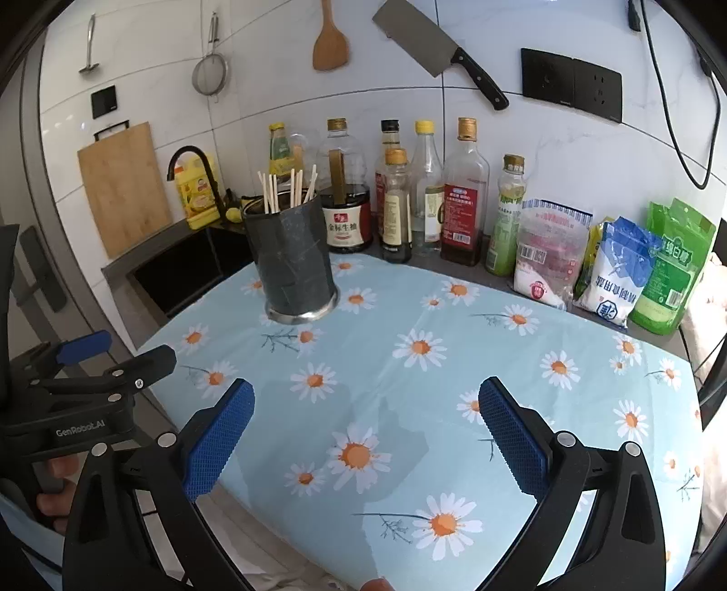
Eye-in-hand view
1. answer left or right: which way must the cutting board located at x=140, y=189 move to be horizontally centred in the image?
right
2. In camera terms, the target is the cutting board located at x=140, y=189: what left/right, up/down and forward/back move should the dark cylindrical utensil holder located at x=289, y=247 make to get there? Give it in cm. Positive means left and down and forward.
(59.1, -27.7, 27.3)
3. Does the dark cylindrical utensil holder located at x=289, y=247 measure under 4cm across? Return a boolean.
false
